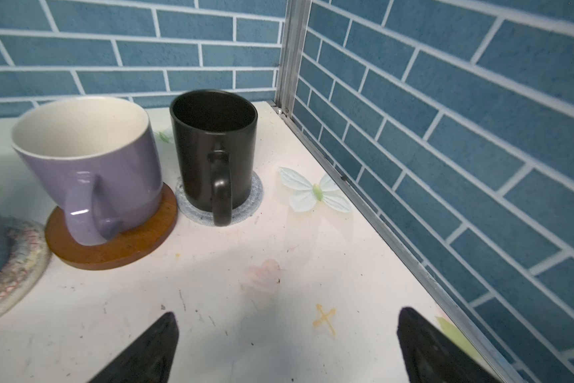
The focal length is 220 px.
- Up/down (gripper camera) from the tool axis to the black cup at pixel [212, 149]: up
- Up/down (gripper camera) from the tool axis to the lavender cup at pixel [99, 163]: up
- lateral move to align with the brown disc: left: 145 millimetres
- fingertip plane to the black cup at pixel [212, 149]: 131 millimetres
- the lavender cup at pixel [99, 163] distance along gripper axis: 87 millimetres
- gripper tip distance to the pale woven round: 205 millimetres
- the black cup at pixel [212, 149] left-right offset from the fingertips: left: 64 millimetres
- the brown disc forward distance from tips along the gripper's axis: 98 millimetres
